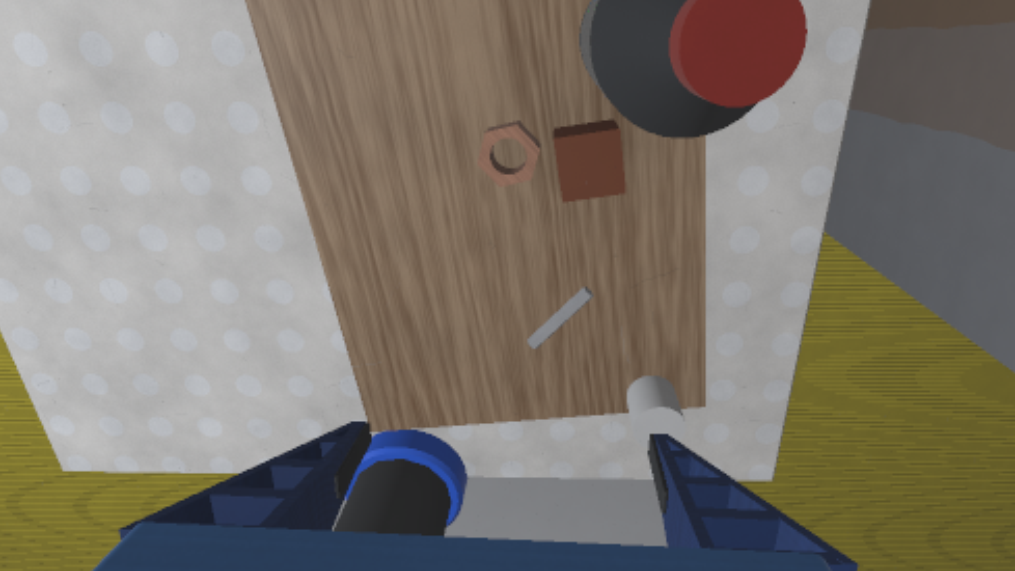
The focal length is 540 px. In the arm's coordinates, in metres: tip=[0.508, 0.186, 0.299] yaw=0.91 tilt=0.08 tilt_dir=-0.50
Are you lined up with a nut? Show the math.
Nut: at (501, 171)
Where the gripper would land: (539, 187)
Error right in the picture ≈ -0.022 m
Error up in the picture ≈ 0.012 m
Picture right, in the arm's axes = (cos(yaw), sin(yaw)) = (cos(0.91), sin(0.91)) = (0.614, 0.790)
Picture up, in the arm's axes = (-sin(yaw), cos(yaw)) = (-0.790, 0.614)
Move = error right · picture right + error up · picture up = -0.022 · (0.614, 0.790) + 0.012 · (-0.790, 0.614) = (-0.023, -0.010) m
New position = tip + move = (0.508, 0.186) + (-0.023, -0.010) = (0.485, 0.176) m
Length of the move = √((-0.023)² + (-0.010)²) = 0.025 m
Lined up (within 0.02 m)? 0.025 ≥ 0.02, so no
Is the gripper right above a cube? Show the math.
Cube: at (590, 160)
Where the gripper would land: (539, 187)
Error right in the picture ≈ 0.028 m
Error up in the picture ≈ 0.024 m
Picture right, in the arm's axes = (cos(yaw), sin(yaw)) = (cos(0.91), sin(0.91)) = (0.614, 0.790)
Picture up, in the arm's axes = (-sin(yaw), cos(yaw)) = (-0.790, 0.614)
Move = error right · picture right + error up · picture up = 0.028 · (0.614, 0.790) + 0.024 · (-0.790, 0.614) = (-0.002, 0.037) m
New position = tip + move = (0.508, 0.186) + (-0.002, 0.037) = (0.506, 0.223) m
Length of the move = √((-0.002)² + 0.037²) = 0.037 m
Lined up (within 0.02 m)? 0.037 ≥ 0.02, so no
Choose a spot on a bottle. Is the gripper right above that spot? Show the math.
Bottle: at (706, 44)
Where the gripper would land: (539, 187)
Error right in the picture ≈ 0.044 m
Error up in the picture ≈ 0.085 m
Picture right, in the arm's axes = (cos(yaw), sin(yaw)) = (cos(0.91), sin(0.91)) = (0.614, 0.790)
Picture up, in the arm's axes = (-sin(yaw), cos(yaw)) = (-0.790, 0.614)
Move = error right · picture right + error up · picture up = 0.044 · (0.614, 0.790) + 0.085 · (-0.790, 0.614) = (-0.040, 0.087) m
New position = tip + move = (0.508, 0.186) + (-0.040, 0.087) = (0.468, 0.273) m
Length of the move = √((-0.040)² + 0.087²) = 0.096 m
Lined up (within 0.02 m)? 0.096 ≥ 0.02, so no
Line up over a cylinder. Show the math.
Cylinder: at (654, 410)
Where the gripper would land: (539, 187)
Error right in the picture ≈ 0.079 m
Error up in the picture ≈ -0.135 m
Picture right, in the arm's axes = (cos(yaw), sin(yaw)) = (cos(0.91), sin(0.91)) = (0.614, 0.790)
Picture up, in the arm's axes = (-sin(yaw), cos(yaw)) = (-0.790, 0.614)
Move = error right · picture right + error up · picture up = 0.079 · (0.614, 0.790) + (-0.135) · (-0.790, 0.614) = (0.155, -0.020) m
New position = tip + move = (0.508, 0.186) + (0.155, -0.020) = (0.663, 0.166) m
Length of the move = √(0.155² + (-0.020)²) = 0.156 m
Lined up to begin with (within 0.02 m)? 0.156 ≥ 0.02, so no
